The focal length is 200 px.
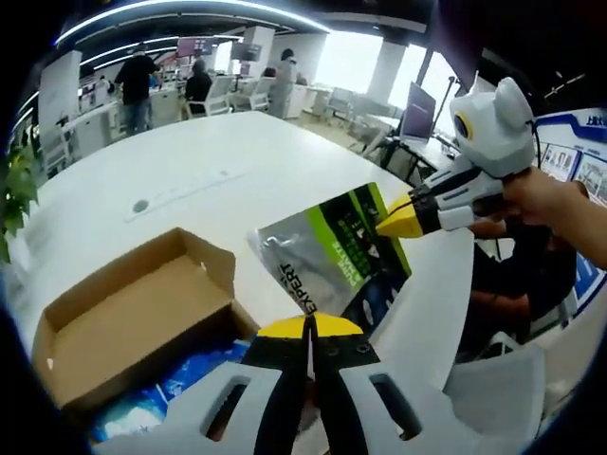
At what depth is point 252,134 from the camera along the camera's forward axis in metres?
0.662

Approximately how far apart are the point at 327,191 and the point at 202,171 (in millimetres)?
312

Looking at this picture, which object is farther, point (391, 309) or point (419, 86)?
point (419, 86)

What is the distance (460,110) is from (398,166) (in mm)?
2195

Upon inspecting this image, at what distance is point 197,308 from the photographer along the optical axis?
139 mm

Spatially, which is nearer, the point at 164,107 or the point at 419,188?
the point at 419,188

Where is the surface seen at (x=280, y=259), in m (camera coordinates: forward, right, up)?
(0.125, -0.020, -0.021)

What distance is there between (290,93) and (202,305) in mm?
3823

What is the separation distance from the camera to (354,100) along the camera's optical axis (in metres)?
3.779

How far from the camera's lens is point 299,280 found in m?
0.127

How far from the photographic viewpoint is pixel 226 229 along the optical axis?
31.5cm

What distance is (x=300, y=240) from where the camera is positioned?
140 mm

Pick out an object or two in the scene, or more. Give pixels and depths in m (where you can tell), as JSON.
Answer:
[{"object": "blue packet", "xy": [194, 370], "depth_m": 0.115}, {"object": "open cardboard shoe box", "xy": [123, 314]}, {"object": "soft pouch", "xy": [332, 252], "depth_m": 0.153}]

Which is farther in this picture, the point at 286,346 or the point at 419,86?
the point at 419,86

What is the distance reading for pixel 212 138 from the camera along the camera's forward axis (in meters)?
0.575

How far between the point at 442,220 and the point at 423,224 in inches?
0.75

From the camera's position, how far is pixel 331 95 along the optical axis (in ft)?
12.980

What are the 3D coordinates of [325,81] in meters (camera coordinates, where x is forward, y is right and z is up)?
(4.259, 0.382, 3.774)
